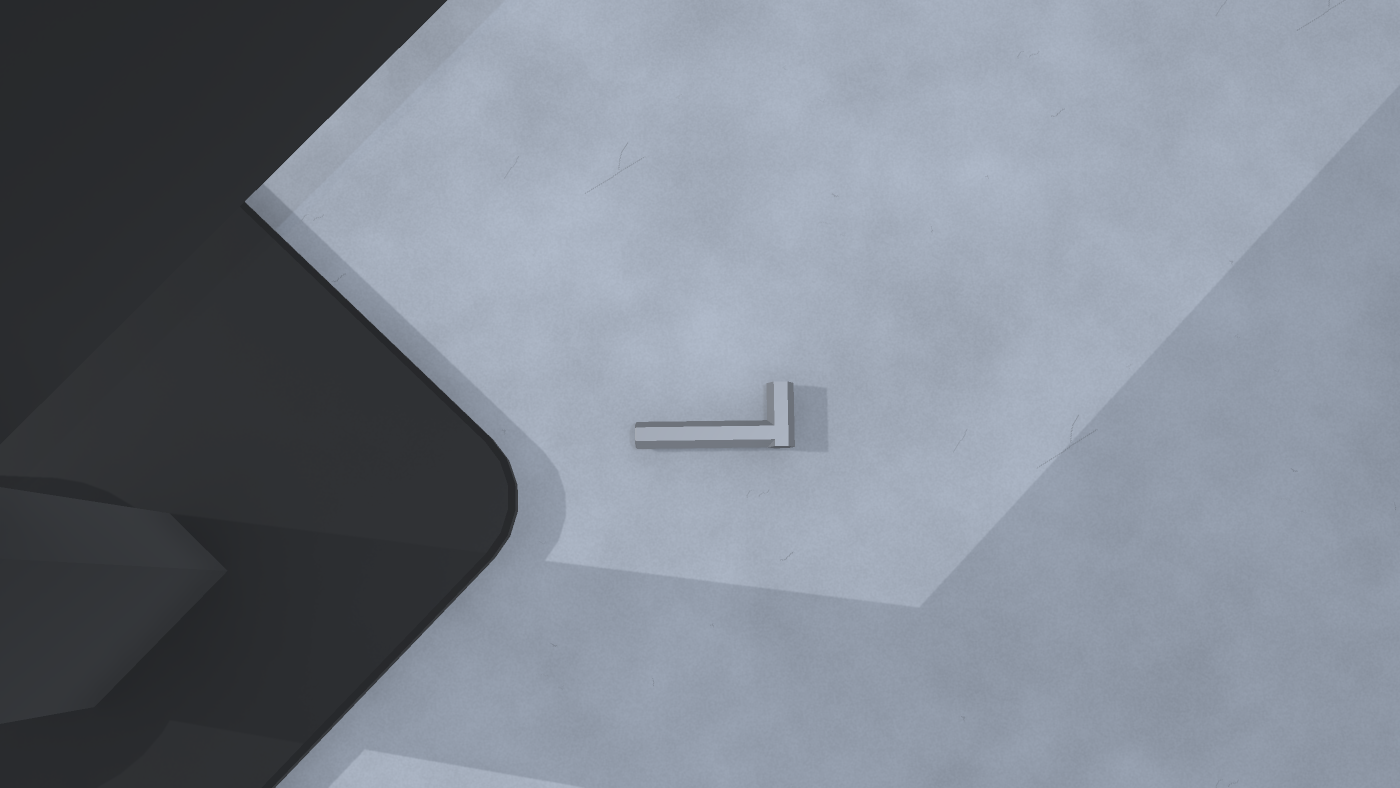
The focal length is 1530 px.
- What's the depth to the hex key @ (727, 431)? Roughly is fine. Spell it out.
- eighteen inches
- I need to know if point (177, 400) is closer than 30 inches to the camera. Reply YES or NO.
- YES
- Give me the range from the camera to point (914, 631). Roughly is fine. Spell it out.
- eighteen inches
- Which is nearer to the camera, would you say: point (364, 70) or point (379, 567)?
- point (364, 70)
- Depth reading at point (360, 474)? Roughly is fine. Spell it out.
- eighteen inches
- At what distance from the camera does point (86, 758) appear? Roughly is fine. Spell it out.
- eighteen inches
